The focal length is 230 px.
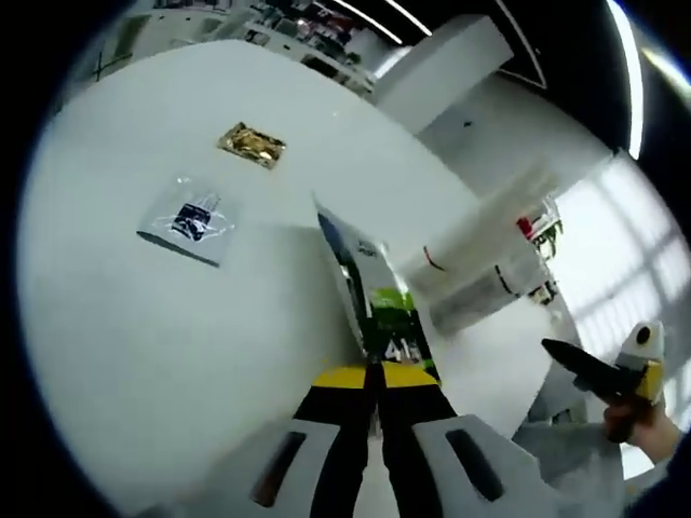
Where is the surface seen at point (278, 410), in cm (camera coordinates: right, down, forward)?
(-4.4, 7.2, 9.1)

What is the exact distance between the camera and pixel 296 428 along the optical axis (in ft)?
0.18

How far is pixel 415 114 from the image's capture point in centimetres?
231.2

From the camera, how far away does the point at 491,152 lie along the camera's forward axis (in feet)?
7.47

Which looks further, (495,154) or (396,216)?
(495,154)

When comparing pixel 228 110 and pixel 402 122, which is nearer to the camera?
pixel 228 110

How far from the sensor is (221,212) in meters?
0.13

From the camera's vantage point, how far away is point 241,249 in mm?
127

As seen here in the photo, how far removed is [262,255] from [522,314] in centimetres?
66.1

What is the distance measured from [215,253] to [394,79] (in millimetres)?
2867

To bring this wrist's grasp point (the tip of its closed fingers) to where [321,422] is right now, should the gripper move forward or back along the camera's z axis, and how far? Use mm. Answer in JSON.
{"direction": "back", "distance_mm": 60}

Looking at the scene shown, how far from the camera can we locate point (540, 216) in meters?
0.18

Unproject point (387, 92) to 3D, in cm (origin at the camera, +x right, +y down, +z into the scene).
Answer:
(22.2, -197.2, 203.6)

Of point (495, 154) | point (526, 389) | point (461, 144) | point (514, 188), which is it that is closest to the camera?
point (514, 188)

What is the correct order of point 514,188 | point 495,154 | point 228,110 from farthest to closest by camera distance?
point 495,154, point 228,110, point 514,188

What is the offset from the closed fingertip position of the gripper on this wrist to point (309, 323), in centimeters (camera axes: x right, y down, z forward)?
(-3.3, -1.6, 0.8)

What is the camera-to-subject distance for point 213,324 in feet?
0.31

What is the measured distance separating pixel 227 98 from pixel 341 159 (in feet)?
0.63

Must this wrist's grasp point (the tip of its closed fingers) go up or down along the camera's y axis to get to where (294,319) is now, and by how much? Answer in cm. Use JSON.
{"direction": "up", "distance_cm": 1.9}

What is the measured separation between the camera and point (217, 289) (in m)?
0.10

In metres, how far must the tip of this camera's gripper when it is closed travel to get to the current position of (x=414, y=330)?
0.07

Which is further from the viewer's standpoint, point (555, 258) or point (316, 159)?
point (555, 258)

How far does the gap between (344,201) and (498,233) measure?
0.16 m

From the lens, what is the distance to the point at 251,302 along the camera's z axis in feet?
0.38

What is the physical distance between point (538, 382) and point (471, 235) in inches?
17.81

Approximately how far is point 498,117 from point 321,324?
3392 mm

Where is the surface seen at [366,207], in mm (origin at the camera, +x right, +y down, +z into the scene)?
(-1, -67, 258)
